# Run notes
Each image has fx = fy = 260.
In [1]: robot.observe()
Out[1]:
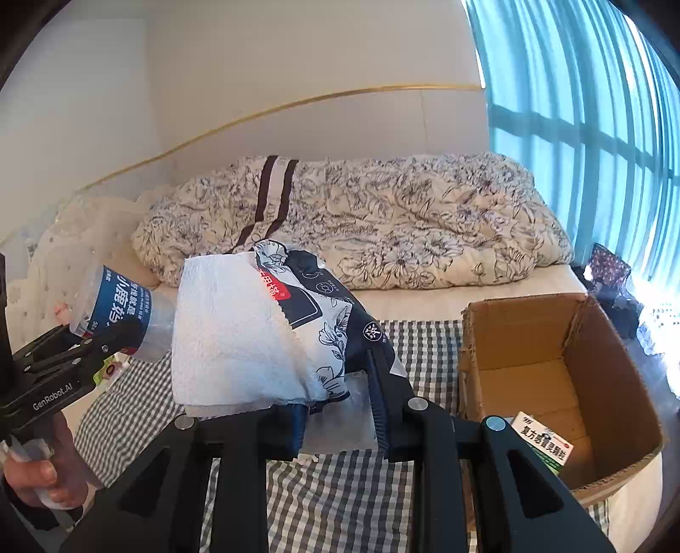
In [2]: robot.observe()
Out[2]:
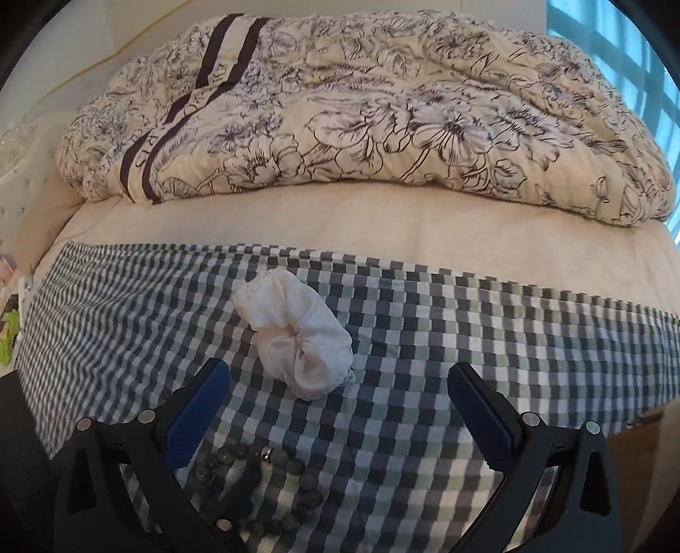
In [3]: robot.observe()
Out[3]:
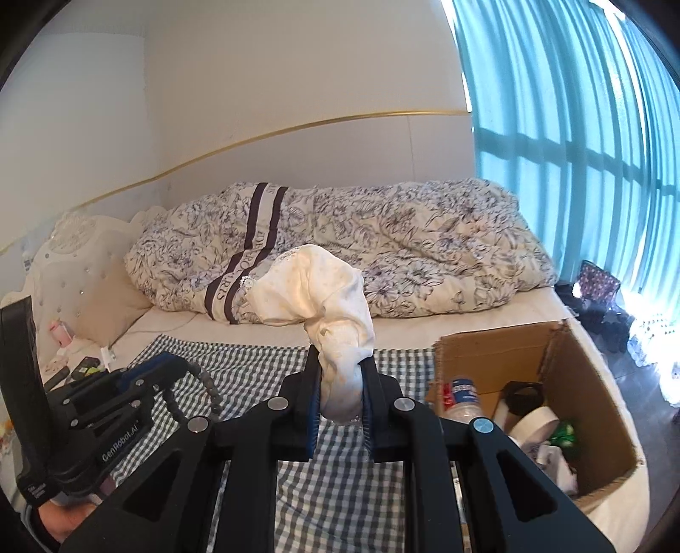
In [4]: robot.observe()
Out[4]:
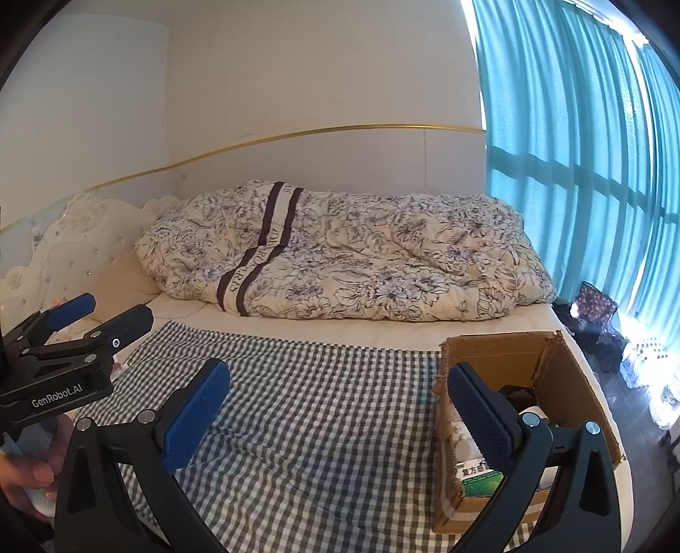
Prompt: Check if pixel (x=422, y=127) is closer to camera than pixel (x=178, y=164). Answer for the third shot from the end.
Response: yes

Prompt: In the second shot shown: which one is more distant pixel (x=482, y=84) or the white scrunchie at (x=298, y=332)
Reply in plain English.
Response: Of pixel (x=482, y=84) and the white scrunchie at (x=298, y=332), the camera is farther from pixel (x=482, y=84).

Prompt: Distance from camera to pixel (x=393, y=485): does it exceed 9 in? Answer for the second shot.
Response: no

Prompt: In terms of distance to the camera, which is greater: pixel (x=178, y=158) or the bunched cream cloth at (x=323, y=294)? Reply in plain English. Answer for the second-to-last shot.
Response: Measured from the camera, the farther of pixel (x=178, y=158) and the bunched cream cloth at (x=323, y=294) is pixel (x=178, y=158).

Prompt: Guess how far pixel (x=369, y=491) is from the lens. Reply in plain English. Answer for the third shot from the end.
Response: Judging by eye, pixel (x=369, y=491) is 4.6 in from the camera.

